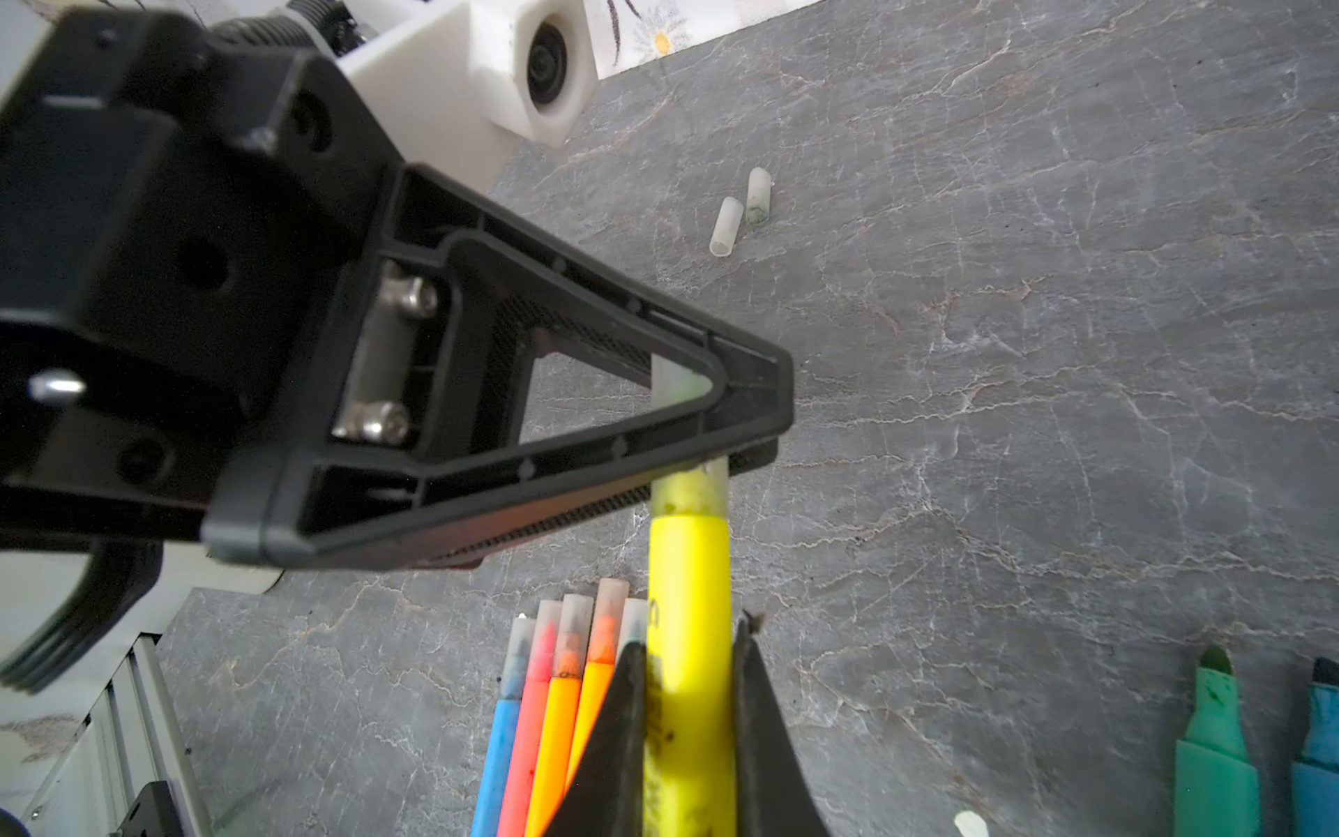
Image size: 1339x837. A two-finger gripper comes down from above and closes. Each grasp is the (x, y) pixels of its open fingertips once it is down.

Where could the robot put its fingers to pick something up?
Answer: [[740, 193], [790, 178]]

